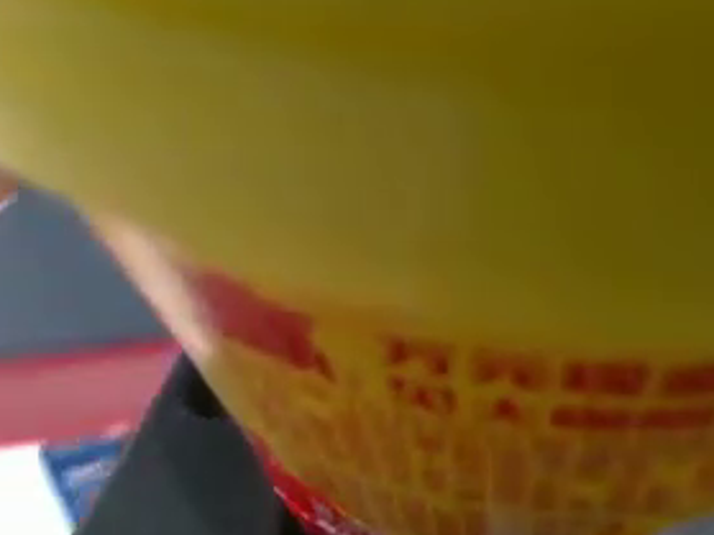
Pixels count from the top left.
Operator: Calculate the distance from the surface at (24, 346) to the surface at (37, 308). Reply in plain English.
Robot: A string stretched from the surface at (24, 346) to the surface at (37, 308) would measure 2.1 centimetres.
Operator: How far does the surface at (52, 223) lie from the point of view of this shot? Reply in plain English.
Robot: The surface at (52, 223) has a depth from the camera of 43.9 centimetres.
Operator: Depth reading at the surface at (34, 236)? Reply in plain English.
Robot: From the lens, the surface at (34, 236) is about 43.5 centimetres away.
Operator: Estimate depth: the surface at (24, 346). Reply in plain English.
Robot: The z-distance from the camera to the surface at (24, 346) is 38.5 centimetres.
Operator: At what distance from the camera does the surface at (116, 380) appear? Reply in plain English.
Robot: In camera coordinates, the surface at (116, 380) has a depth of 38.5 centimetres.
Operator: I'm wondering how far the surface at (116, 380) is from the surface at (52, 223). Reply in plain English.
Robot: The surface at (116, 380) lies at a distance from the surface at (52, 223) of about 10.1 centimetres.
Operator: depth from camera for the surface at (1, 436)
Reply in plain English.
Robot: The surface at (1, 436) appears at a camera distance of 39.9 centimetres.
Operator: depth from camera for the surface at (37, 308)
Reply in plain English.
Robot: The camera sees the surface at (37, 308) at a depth of 39.9 centimetres.
